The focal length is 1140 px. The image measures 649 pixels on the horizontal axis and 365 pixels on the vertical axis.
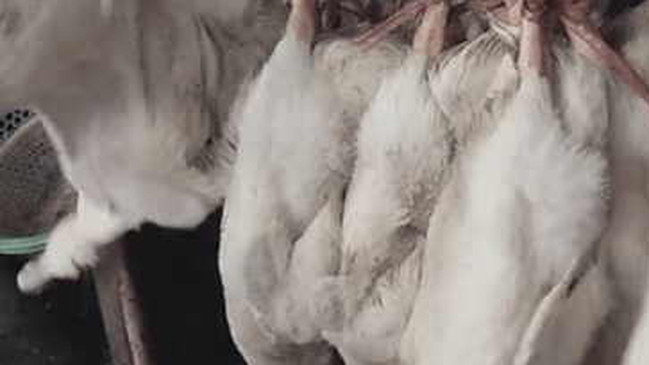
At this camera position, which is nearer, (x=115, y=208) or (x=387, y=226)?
(x=387, y=226)

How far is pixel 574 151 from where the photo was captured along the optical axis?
2.75ft

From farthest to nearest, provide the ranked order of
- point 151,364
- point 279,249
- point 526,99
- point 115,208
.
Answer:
point 151,364
point 115,208
point 279,249
point 526,99

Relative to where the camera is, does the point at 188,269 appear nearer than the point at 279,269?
No

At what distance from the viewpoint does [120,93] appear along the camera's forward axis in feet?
3.86

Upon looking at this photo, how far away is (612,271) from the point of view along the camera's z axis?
2.88ft

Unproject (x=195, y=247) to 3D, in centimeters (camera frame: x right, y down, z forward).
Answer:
(-21, 11, 189)

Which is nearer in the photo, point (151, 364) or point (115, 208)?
point (115, 208)

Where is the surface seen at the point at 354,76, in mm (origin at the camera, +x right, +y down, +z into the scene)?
(26, -89, 958)

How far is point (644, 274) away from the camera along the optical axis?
0.88m

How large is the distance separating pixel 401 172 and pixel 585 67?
0.17 m

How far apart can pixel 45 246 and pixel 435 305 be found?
2.93 feet

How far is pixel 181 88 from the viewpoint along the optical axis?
1.15 meters

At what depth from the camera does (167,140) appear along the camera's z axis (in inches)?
46.2

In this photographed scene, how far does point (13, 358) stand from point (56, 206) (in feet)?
1.28

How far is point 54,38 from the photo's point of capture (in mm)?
1082

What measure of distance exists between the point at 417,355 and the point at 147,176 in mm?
386

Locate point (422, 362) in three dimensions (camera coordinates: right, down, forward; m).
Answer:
(0.08, 0.15, 0.97)

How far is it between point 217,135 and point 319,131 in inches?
9.1

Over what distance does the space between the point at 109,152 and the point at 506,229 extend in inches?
20.6

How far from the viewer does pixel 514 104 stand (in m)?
0.85

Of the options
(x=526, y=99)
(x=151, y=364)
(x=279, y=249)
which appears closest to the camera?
(x=526, y=99)

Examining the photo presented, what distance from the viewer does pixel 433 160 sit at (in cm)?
92
